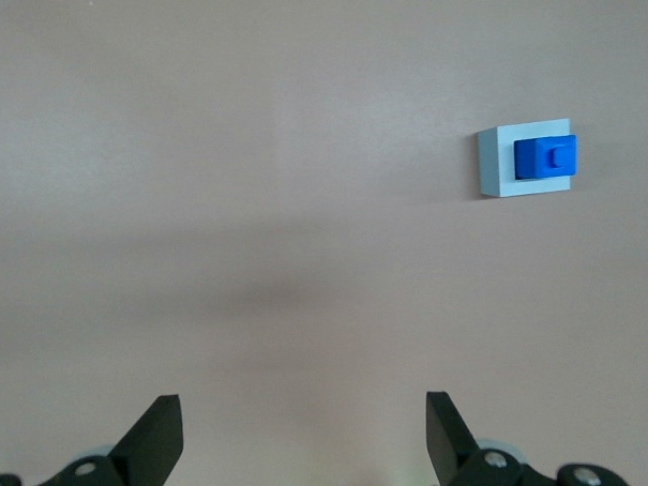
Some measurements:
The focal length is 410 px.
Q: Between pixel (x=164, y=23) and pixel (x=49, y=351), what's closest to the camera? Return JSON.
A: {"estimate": "pixel (x=164, y=23)"}
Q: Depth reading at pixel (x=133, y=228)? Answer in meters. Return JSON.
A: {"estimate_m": 0.646}
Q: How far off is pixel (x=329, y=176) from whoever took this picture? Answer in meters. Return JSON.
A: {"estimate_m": 0.617}
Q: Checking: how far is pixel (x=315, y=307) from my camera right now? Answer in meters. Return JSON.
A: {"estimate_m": 0.653}
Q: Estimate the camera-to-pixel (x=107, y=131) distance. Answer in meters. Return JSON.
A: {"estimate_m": 0.622}
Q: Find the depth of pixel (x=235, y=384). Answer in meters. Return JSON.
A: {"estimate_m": 0.682}
